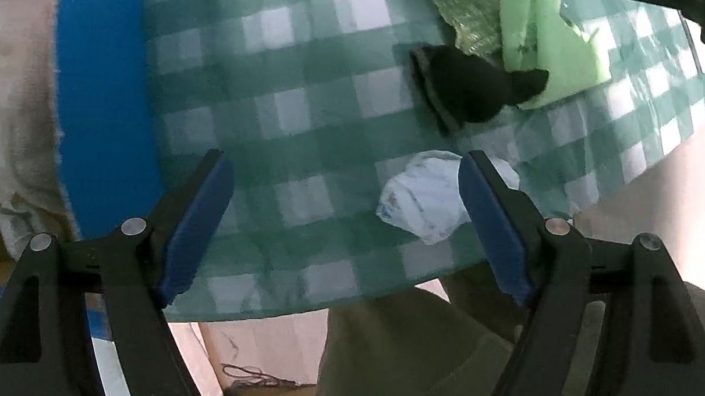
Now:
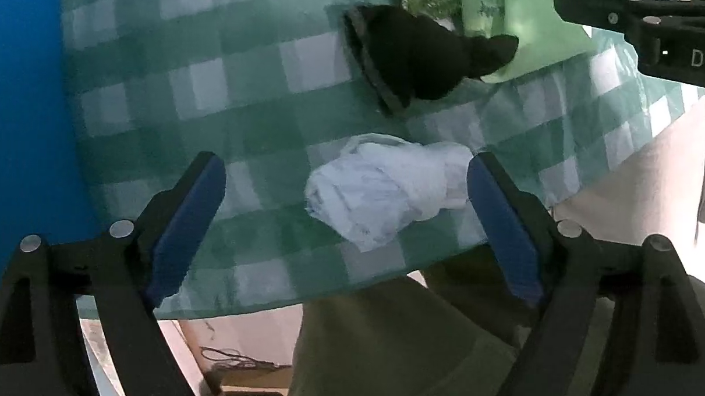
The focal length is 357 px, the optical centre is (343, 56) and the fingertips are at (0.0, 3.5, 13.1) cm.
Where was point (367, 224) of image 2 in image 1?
[434, 221]
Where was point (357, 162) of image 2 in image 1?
[424, 172]
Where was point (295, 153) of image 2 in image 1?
[366, 169]
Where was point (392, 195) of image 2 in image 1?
[453, 198]
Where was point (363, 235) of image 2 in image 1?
[431, 231]
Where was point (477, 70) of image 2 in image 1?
[515, 99]
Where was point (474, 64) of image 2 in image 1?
[513, 94]
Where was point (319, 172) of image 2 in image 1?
[395, 180]
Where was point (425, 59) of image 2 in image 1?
[475, 89]
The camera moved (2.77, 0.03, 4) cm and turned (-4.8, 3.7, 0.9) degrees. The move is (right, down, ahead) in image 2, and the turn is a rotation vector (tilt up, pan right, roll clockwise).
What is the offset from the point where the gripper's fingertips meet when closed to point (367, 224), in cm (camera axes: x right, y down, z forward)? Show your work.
Same point in image 1: (434, 221)
Lens distortion: too large to triangulate
Depth ≈ 14.0 cm
Right of the camera ≈ 1.0 cm
Down from the camera ≈ 7.1 cm
From the fingertips = (right, down, depth) - fingertips = (1.0, 7.1, 14.0) - (0.0, 3.5, 13.1) = (1.0, 3.6, 0.9) cm
Would closing now pinch that exact spot? no
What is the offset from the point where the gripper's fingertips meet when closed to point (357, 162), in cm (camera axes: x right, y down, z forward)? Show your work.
Same point in image 1: (424, 172)
Lens distortion: too large to triangulate
Depth ≈ 15.5 cm
Right of the camera = (x - centre x) × depth / focal length = (357 - 343) × 15.5 / 357 = 0.6 cm
Down from the camera = (y - centre y) × depth / focal length = (162 - 56) × 15.5 / 357 = 4.6 cm
From the fingertips = (right, down, depth) - fingertips = (0.6, 4.6, 15.5) - (0.0, 3.5, 13.1) = (0.6, 1.1, 2.4) cm
Would closing now pinch that exact spot? no
